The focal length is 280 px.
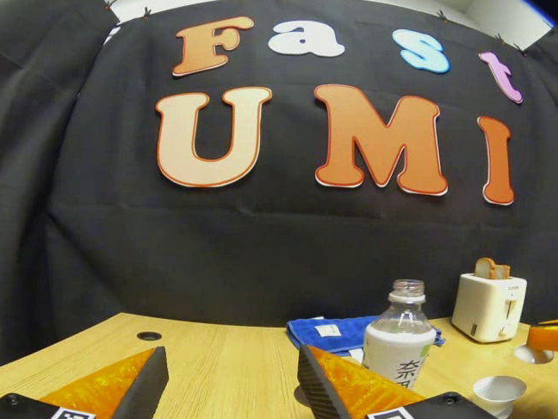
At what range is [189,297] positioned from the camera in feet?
1.923

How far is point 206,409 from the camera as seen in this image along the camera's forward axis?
0.239 metres

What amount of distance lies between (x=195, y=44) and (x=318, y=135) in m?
0.542

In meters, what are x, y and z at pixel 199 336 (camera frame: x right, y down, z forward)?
(-0.159, 0.301, 0.499)

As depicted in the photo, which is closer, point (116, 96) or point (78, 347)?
point (78, 347)

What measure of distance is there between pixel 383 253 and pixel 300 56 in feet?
2.127

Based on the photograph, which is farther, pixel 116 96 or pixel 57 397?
pixel 116 96

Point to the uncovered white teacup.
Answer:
(499, 391)

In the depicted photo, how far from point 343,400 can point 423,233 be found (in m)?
0.644

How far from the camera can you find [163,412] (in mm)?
216

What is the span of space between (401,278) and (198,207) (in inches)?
20.73

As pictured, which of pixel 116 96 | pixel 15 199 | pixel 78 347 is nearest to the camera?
pixel 78 347

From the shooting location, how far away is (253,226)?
606 mm

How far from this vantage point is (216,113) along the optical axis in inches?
25.67

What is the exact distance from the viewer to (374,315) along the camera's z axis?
60.9cm

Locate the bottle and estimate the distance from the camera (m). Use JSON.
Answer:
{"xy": [403, 334], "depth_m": 0.168}

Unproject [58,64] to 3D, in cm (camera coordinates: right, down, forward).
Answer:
(-62.6, -53.6, 51.8)

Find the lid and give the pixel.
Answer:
[533, 355]

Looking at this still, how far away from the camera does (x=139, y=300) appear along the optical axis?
22.83 inches

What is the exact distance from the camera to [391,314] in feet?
0.622
